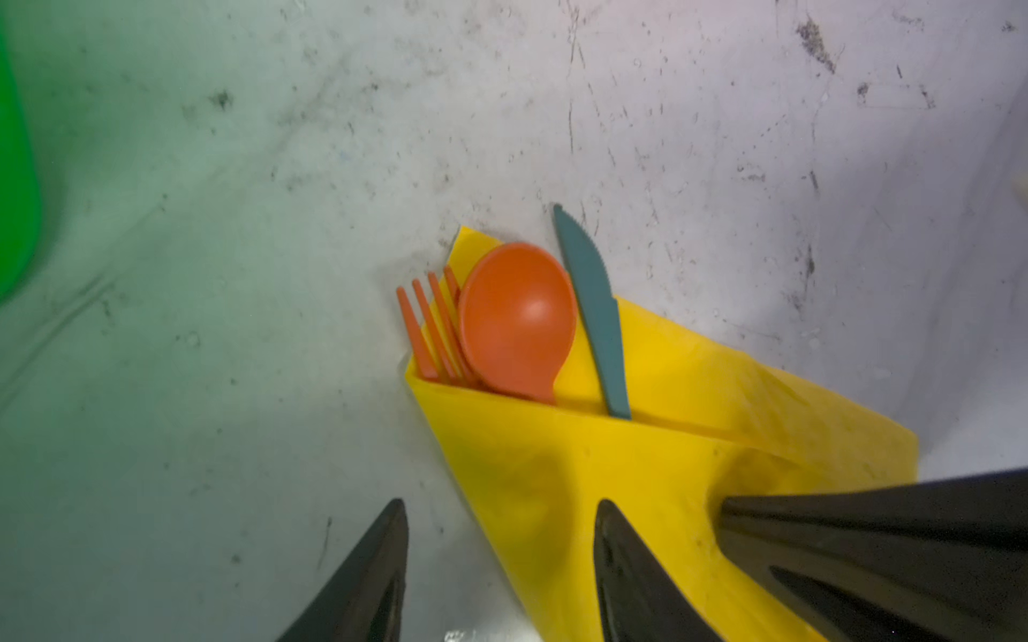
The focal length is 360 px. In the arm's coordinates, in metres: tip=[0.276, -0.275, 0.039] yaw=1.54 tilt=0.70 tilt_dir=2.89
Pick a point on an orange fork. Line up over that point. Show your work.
Orange fork: pixel (419, 347)
Where the gripper would land: (491, 507)
Error right in the picture ≈ -0.023 m
Error up in the picture ≈ 0.045 m
Picture right, in the arm's axes = (cos(yaw), sin(yaw)) = (cos(1.54), sin(1.54)) = (0.031, 1.000)
Picture up, in the arm's axes = (-sin(yaw), cos(yaw)) = (-1.000, 0.031)
Move = error right × picture right + error up × picture up = -0.023 × (0.031, 1.000) + 0.045 × (-1.000, 0.031) = (-0.046, -0.022) m
Target = tip + move = (0.276, -0.275) + (-0.046, -0.022) = (0.230, -0.297) m
Distance to move = √((-0.046)² + (-0.022)²) = 0.051 m
Already lined up (within 0.02 m)? 0.051 ≥ 0.02, so no
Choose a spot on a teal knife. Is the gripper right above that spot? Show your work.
Teal knife: pixel (591, 312)
Where the gripper would land: (491, 507)
Error right in the picture ≈ 0.035 m
Error up in the picture ≈ 0.058 m
Picture right, in the arm's axes = (cos(yaw), sin(yaw)) = (cos(1.54), sin(1.54)) = (0.031, 1.000)
Picture up, in the arm's axes = (-sin(yaw), cos(yaw)) = (-1.000, 0.031)
Move = error right × picture right + error up × picture up = 0.035 × (0.031, 1.000) + 0.058 × (-1.000, 0.031) = (-0.057, 0.037) m
Target = tip + move = (0.276, -0.275) + (-0.057, 0.037) = (0.219, -0.238) m
Distance to move = √((-0.057)² + 0.037²) = 0.068 m
Lined up (within 0.02 m)? 0.068 ≥ 0.02, so no
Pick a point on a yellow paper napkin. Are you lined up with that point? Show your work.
Yellow paper napkin: pixel (578, 490)
Where the gripper would land: (491, 507)
Error right in the picture ≈ 0.026 m
Error up in the picture ≈ 0.004 m
Picture right, in the arm's axes = (cos(yaw), sin(yaw)) = (cos(1.54), sin(1.54)) = (0.031, 1.000)
Picture up, in the arm's axes = (-sin(yaw), cos(yaw)) = (-1.000, 0.031)
Move = error right × picture right + error up × picture up = 0.026 × (0.031, 1.000) + 0.004 × (-1.000, 0.031) = (-0.003, 0.026) m
Target = tip + move = (0.276, -0.275) + (-0.003, 0.026) = (0.273, -0.249) m
Distance to move = √((-0.003)² + 0.026²) = 0.026 m
Lined up (within 0.02 m)? 0.026 ≥ 0.02, so no
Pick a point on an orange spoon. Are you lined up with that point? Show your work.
Orange spoon: pixel (516, 322)
Where the gripper would land: (491, 507)
Error right in the picture ≈ 0.005 m
Error up in the picture ≈ 0.052 m
Picture right, in the arm's axes = (cos(yaw), sin(yaw)) = (cos(1.54), sin(1.54)) = (0.031, 1.000)
Picture up, in the arm's axes = (-sin(yaw), cos(yaw)) = (-1.000, 0.031)
Move = error right × picture right + error up × picture up = 0.005 × (0.031, 1.000) + 0.052 × (-1.000, 0.031) = (-0.052, 0.007) m
Target = tip + move = (0.276, -0.275) + (-0.052, 0.007) = (0.224, -0.268) m
Distance to move = √((-0.052)² + 0.007²) = 0.052 m
Lined up (within 0.02 m)? 0.052 ≥ 0.02, so no
